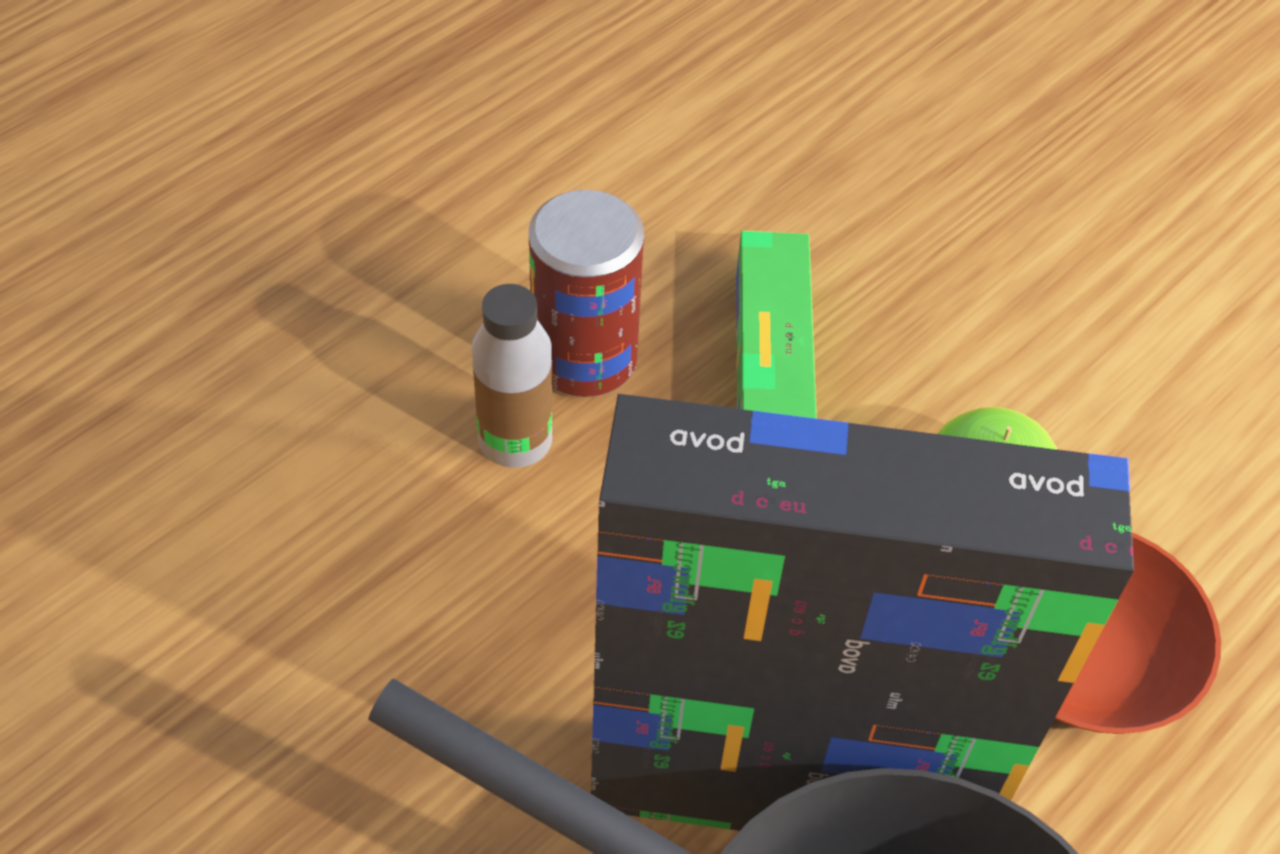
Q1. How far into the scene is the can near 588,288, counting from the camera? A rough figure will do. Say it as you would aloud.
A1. ninety-four centimetres

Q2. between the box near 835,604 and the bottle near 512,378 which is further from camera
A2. the bottle

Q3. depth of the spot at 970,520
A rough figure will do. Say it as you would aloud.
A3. sixty-three centimetres

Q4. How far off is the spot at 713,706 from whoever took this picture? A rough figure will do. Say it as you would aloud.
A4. seventy-six centimetres

